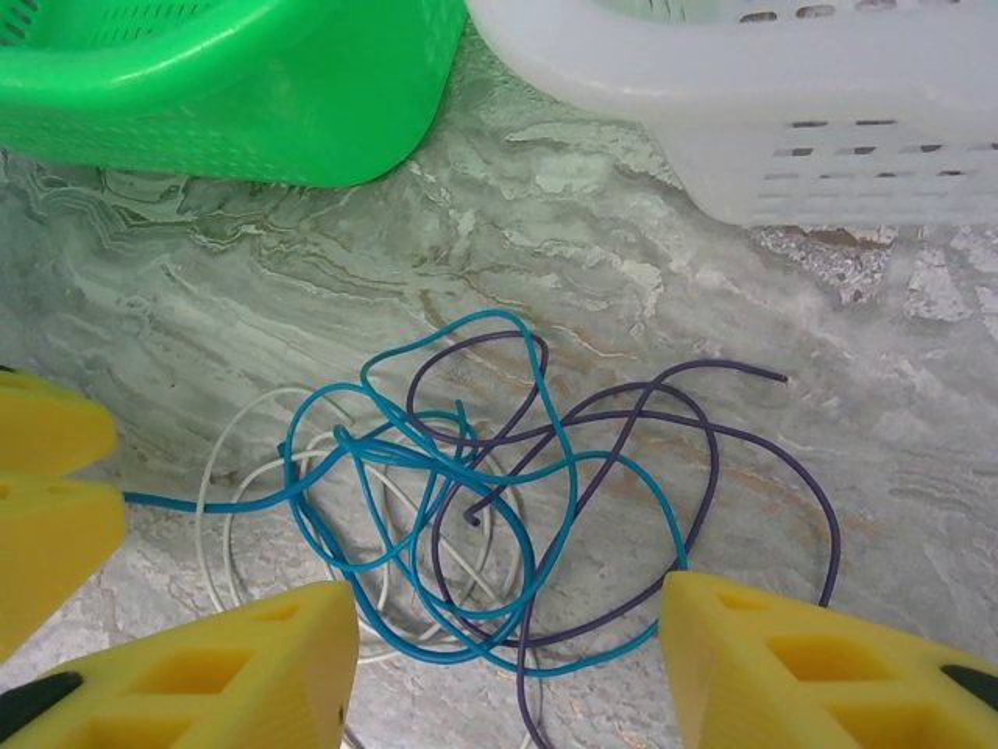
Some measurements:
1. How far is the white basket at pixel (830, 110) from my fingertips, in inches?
3.1 in
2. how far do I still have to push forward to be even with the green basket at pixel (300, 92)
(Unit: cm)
9.2 cm
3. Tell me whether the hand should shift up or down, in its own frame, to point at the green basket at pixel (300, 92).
up
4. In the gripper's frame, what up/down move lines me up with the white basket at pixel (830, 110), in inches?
up: 2.7 in
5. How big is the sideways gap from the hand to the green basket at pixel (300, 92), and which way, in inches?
left: 1.9 in
